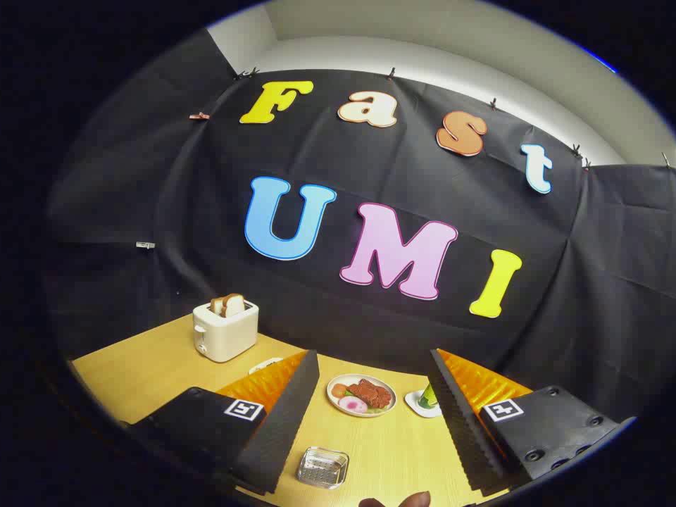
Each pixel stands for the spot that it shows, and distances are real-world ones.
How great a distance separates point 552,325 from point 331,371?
34.46 inches

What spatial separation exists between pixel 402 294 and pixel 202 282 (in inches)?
33.43

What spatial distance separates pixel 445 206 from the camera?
0.664 meters

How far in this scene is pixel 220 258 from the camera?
826 mm

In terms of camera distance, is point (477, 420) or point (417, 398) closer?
point (477, 420)

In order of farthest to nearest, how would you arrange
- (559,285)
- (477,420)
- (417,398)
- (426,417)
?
(559,285) → (417,398) → (426,417) → (477,420)

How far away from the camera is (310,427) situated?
1.249 feet

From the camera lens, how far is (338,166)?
70.1 cm

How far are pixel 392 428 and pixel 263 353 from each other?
49.5cm

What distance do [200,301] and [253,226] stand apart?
0.526m

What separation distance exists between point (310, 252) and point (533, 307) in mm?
892

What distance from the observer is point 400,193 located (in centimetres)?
68.2

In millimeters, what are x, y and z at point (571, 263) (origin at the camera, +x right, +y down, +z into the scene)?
(901, 33, 555)

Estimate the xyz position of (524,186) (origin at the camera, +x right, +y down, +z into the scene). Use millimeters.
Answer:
(655, -298, 602)

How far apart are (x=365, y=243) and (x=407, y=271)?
0.563ft

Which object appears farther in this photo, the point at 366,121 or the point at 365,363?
the point at 365,363

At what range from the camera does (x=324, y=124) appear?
2.254 feet

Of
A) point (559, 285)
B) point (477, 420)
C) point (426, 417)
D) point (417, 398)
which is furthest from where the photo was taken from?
point (559, 285)

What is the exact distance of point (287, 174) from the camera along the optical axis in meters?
0.732

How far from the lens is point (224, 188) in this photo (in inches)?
30.74

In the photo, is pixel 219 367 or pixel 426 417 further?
pixel 219 367

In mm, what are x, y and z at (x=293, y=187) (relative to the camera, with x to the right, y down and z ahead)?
(-153, -249, 734)

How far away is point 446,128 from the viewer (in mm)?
626
